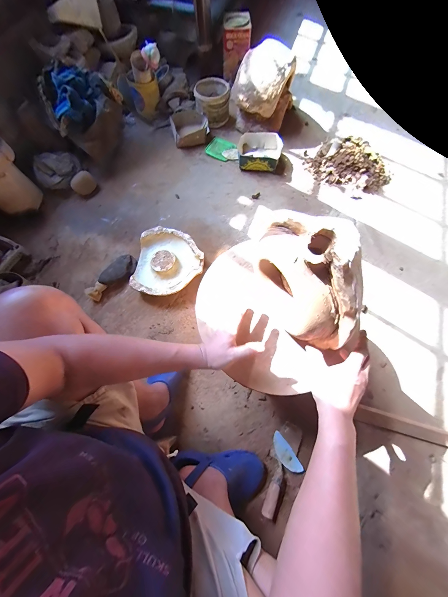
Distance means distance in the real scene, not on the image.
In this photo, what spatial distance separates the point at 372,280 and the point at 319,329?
67.6 cm

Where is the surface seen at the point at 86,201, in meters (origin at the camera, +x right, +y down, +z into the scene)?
(-0.664, -0.469, 1.061)

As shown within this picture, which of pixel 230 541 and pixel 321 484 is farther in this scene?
pixel 230 541

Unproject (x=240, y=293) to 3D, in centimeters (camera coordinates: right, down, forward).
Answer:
(4.4, -1.4, 57.6)

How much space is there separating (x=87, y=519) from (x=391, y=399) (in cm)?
88.0

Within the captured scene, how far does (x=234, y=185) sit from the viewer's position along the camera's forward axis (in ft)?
3.480

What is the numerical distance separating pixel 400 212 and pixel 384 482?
3.382 feet

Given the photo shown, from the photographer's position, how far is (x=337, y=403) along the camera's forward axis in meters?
0.387

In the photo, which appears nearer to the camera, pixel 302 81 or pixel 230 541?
pixel 230 541

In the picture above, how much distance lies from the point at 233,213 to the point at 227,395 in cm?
77.0

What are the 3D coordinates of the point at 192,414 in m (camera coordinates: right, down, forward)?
(-0.105, 0.384, 0.725)

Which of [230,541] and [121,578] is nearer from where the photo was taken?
[121,578]

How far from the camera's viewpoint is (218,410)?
730 mm

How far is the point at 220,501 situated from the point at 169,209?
41.12 inches

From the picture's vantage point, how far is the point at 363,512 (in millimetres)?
631

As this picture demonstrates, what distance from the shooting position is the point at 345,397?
0.379 meters

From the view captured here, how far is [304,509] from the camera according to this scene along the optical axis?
30.4 centimetres

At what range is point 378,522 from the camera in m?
0.616

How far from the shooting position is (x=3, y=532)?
0.152 meters

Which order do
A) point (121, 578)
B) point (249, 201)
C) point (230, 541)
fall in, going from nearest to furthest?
point (121, 578)
point (230, 541)
point (249, 201)

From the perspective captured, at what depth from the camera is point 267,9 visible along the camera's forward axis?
55.55 inches

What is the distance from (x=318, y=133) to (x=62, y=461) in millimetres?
1584

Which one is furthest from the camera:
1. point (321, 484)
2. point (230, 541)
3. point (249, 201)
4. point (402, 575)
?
point (249, 201)
